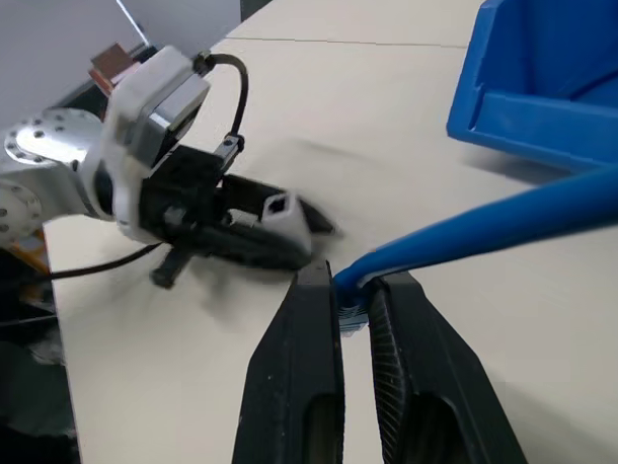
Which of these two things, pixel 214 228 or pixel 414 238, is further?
pixel 214 228

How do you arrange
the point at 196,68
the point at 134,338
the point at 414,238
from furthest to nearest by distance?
the point at 134,338 > the point at 196,68 > the point at 414,238

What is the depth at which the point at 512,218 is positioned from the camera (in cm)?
5.2

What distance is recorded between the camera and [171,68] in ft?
0.593

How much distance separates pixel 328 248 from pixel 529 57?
0.147m

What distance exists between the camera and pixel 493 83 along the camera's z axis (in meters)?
0.199

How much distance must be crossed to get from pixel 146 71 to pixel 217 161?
7.6 centimetres

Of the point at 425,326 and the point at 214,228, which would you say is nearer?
the point at 425,326

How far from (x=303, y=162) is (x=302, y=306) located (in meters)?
0.242

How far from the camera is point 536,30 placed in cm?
20.6

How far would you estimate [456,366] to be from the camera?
0.208 feet

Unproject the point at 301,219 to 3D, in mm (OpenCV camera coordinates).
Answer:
(-4, -7, 230)

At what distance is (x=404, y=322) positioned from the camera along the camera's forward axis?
7.0 cm

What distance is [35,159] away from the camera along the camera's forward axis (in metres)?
0.241

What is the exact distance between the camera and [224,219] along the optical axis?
25.6cm

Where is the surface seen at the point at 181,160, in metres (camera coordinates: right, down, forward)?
(-0.075, -0.042, 0.236)

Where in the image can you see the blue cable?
[492,228]

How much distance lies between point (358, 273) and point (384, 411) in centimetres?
2.5
